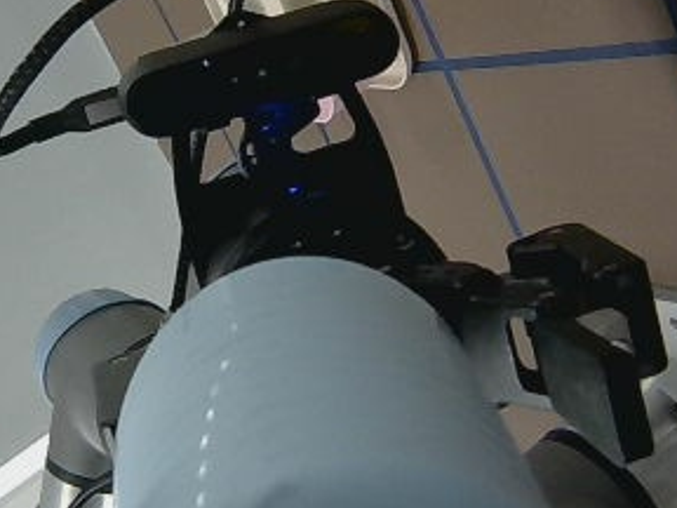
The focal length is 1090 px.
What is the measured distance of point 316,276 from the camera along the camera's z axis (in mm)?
182

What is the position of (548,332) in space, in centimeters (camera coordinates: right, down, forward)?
(4.6, 1.7, 24.6)

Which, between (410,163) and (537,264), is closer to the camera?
(537,264)

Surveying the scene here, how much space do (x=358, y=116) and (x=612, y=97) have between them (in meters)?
0.44

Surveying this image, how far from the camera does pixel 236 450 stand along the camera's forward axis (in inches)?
5.36

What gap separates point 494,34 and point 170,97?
513 millimetres

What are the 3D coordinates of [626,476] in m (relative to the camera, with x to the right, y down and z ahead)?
(0.202, 0.156, 0.799)

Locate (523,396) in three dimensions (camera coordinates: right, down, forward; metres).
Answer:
(0.043, 0.033, 0.262)

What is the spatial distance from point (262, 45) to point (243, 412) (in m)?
0.20

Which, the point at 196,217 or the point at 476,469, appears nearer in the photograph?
the point at 476,469

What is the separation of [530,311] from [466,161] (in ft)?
2.23

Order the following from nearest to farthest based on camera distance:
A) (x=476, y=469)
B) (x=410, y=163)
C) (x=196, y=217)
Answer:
(x=476, y=469) < (x=196, y=217) < (x=410, y=163)

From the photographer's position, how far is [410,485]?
0.13m

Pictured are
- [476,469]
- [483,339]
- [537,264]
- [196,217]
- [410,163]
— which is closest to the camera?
[476,469]

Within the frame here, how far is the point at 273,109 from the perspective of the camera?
333 mm

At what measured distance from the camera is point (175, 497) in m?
0.14

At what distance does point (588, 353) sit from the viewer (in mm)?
232

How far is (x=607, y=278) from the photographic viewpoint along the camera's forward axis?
259 millimetres

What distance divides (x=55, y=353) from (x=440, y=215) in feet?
1.64

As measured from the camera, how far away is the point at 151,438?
15.6cm

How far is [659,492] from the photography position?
80.7 centimetres

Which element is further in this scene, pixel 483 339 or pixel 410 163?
pixel 410 163

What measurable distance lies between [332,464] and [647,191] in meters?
0.68
